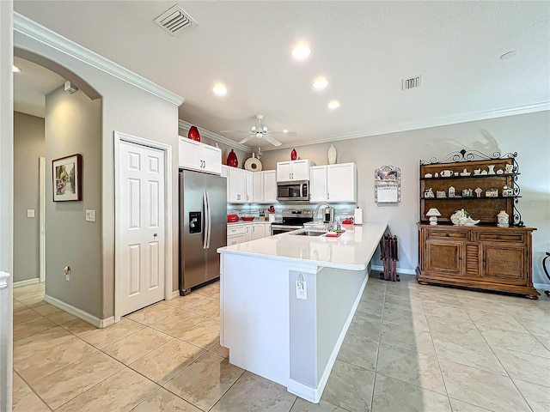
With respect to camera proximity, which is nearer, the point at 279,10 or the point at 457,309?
the point at 279,10

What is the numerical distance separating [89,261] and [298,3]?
3.10 meters

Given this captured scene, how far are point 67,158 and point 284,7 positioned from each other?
2870 mm

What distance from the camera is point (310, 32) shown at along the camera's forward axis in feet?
6.30

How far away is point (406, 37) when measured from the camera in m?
1.98

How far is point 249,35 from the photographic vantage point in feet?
6.45

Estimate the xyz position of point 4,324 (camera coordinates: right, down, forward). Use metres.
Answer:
(-1.09, 0.48, 0.93)

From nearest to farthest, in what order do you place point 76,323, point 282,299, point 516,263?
point 282,299 → point 76,323 → point 516,263

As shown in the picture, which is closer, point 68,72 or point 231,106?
point 68,72

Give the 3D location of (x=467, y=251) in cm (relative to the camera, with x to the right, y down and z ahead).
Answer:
(280, 65, 336)

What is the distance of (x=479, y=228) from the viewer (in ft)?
10.8

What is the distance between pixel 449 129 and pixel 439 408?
4028 mm

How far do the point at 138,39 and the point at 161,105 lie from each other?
3.18 ft

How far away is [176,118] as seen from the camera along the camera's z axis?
124 inches

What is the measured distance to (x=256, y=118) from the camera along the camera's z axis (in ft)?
12.7

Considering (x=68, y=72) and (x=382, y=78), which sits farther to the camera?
(x=382, y=78)

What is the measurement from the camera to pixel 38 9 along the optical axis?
1.70 m

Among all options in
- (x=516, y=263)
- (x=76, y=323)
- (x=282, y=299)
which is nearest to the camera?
(x=282, y=299)

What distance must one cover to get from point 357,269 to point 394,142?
150 inches

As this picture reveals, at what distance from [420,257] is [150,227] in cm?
398

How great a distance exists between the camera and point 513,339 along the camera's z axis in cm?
215

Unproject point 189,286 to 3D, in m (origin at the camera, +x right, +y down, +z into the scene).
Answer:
(-1.20, 1.13, 3.25)

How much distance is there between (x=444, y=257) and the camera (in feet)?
11.5
